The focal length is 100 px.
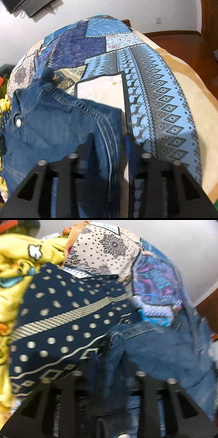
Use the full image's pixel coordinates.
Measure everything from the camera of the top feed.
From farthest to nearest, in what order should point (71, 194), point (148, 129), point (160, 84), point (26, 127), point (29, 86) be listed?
1. point (29, 86)
2. point (26, 127)
3. point (160, 84)
4. point (148, 129)
5. point (71, 194)

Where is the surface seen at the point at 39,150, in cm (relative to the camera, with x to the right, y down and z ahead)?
(-12.4, 7.4, 14.4)

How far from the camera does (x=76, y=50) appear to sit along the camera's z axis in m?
0.32

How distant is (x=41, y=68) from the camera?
0.33 metres

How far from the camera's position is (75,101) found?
0.17m

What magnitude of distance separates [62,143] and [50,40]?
1.896ft

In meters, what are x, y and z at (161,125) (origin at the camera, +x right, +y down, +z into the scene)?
(0.061, 0.019, 0.109)

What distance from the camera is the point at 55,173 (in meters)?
0.06

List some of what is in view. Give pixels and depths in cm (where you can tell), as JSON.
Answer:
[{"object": "patchwork bedspread", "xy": [153, 87], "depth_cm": 13.8}, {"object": "blue denim garment", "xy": [53, 127], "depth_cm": 15.4}, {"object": "beige blanket", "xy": [209, 117]}, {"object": "metal button", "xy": [18, 123]}]

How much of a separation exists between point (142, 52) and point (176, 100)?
0.14 m

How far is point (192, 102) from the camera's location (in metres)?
0.11

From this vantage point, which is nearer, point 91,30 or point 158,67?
point 158,67

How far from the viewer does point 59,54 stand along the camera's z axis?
12.13 inches

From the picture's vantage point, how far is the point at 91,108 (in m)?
0.15

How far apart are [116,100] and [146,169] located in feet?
0.34

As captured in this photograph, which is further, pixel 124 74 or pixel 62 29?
pixel 62 29

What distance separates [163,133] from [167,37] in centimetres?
158.2

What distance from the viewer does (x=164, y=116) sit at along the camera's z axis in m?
0.11
